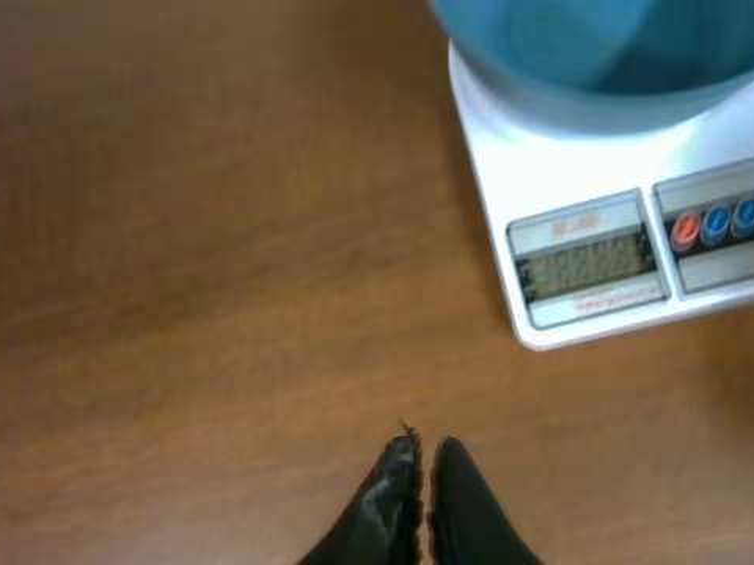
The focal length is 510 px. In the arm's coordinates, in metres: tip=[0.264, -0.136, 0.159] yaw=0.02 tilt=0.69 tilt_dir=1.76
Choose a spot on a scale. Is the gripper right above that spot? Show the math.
Scale: at (660, 226)
Spot straight below the gripper: (481, 422)
Error right in the picture ≈ 0.090 m
Error up in the picture ≈ 0.094 m
Picture right, in the arm's axes = (cos(yaw), sin(yaw)) = (cos(0.02), sin(0.02)) = (1.000, 0.020)
Picture up, in the arm's axes = (-sin(yaw), cos(yaw)) = (-0.020, 1.000)
Move = error right × picture right + error up × picture up = 0.090 × (1.000, 0.020) + 0.094 × (-0.020, 1.000) = (0.088, 0.096) m
Goal = tip + move = (0.264, -0.136) + (0.088, 0.096) = (0.352, -0.040) m
Length of the move = √(0.088² + 0.096²) = 0.130 m
Lined up (within 0.02 m)? 0.130 ≥ 0.02, so no
